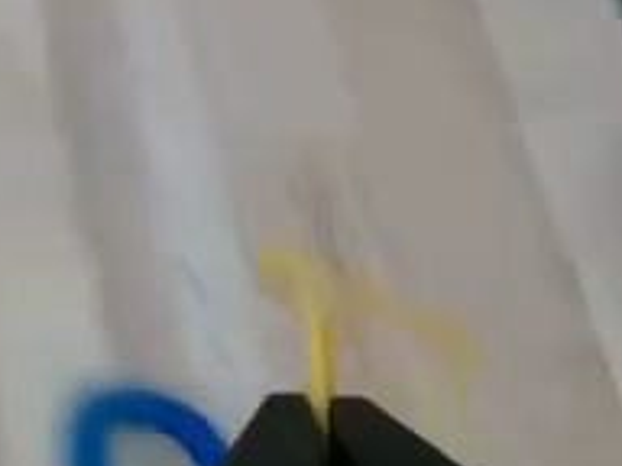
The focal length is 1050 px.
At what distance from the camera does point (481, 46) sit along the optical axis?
348 mm

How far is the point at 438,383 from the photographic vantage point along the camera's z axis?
1.025ft

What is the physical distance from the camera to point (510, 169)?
1.093 feet

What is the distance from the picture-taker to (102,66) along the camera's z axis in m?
0.35

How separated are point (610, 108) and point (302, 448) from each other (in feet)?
0.89

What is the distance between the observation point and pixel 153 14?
0.35m

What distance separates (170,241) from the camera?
0.33m

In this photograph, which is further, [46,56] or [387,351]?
[46,56]

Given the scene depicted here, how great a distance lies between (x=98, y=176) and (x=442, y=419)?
5.14 inches

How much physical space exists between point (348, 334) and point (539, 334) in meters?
0.06

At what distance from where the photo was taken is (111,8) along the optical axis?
0.36 meters

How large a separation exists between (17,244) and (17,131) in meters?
0.04

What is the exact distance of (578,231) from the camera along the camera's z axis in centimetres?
32.7

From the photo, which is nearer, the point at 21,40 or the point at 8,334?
the point at 8,334

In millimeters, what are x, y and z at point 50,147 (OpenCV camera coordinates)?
(-86, -28, 337)

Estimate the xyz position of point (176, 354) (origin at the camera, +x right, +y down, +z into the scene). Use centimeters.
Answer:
(-4.1, 3.7, 31.4)
